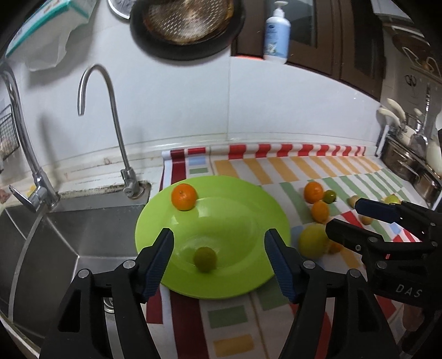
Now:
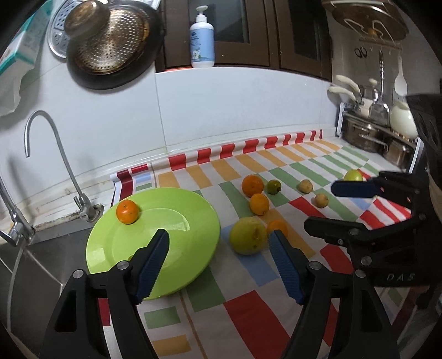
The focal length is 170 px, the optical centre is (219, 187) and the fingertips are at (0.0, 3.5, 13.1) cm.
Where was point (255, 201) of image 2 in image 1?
[317, 208]
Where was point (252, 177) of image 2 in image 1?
[315, 184]
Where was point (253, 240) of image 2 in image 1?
[323, 247]
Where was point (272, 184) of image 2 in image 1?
[329, 194]
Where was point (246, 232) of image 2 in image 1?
[318, 238]
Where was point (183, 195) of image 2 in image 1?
[249, 189]
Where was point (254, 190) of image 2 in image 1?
[316, 197]
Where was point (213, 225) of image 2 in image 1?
[282, 225]
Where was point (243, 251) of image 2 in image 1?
[311, 255]
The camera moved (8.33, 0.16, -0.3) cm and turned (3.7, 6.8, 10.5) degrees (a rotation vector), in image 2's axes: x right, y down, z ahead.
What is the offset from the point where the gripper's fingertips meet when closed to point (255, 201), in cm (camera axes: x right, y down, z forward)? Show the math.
Match in image 1: (317, 208)
Lens distortion: too large to triangulate
Estimated depth ≈ 26.5 cm
Right of the camera = (x − centre x) × depth ÷ focal length = (255 − 219) × 26.5 ÷ 170 = 5.6 cm
Down from the camera = (y − centre y) × depth ÷ focal length = (201 − 187) × 26.5 ÷ 170 = 2.2 cm
From the fingertips = (right, down, depth) − fingertips = (5.6, 2.2, 26.5) − (0.0, 3.5, 13.1) = (5.6, -1.3, 13.4) cm
Between the fingers? no
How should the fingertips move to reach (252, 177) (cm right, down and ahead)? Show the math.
Match in image 1: (315, 184)
Lens distortion: too large to triangulate
Estimated depth ≈ 30.3 cm
Right of the camera = (x − centre x) × depth ÷ focal length = (252 − 219) × 30.3 ÷ 170 = 5.9 cm
Down from the camera = (y − centre y) × depth ÷ focal length = (177 − 187) × 30.3 ÷ 170 = -1.8 cm
From the fingertips = (right, down, depth) − fingertips = (5.9, -1.8, 30.3) − (0.0, 3.5, 13.1) = (5.9, -5.3, 17.2) cm
Between the fingers? no
